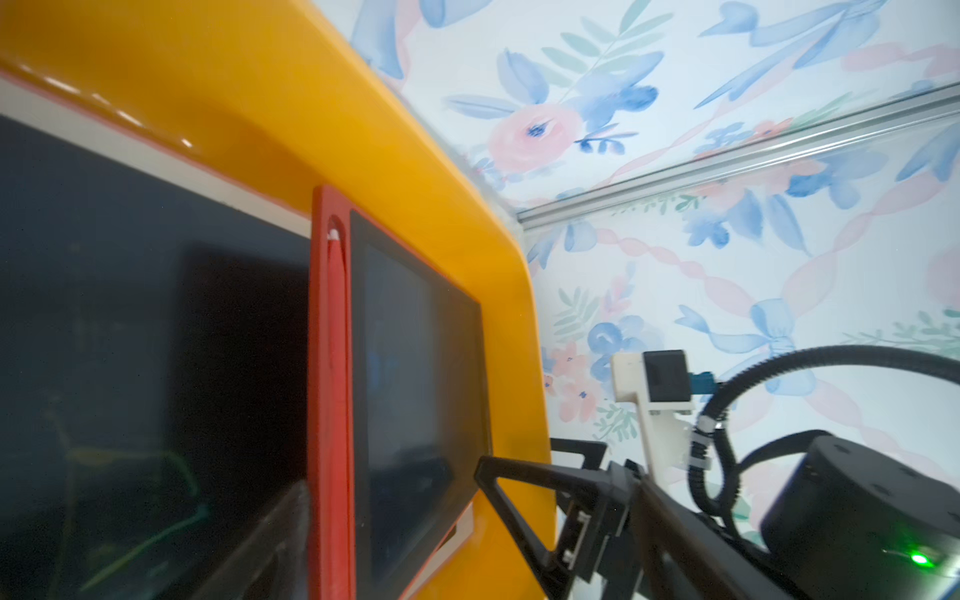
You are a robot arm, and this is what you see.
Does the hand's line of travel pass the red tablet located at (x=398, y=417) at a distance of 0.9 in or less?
Nope.
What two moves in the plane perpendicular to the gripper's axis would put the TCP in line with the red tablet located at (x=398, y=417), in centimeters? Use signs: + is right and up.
[-3.7, -3.2]
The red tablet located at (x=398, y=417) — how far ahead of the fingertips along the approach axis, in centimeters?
6.2
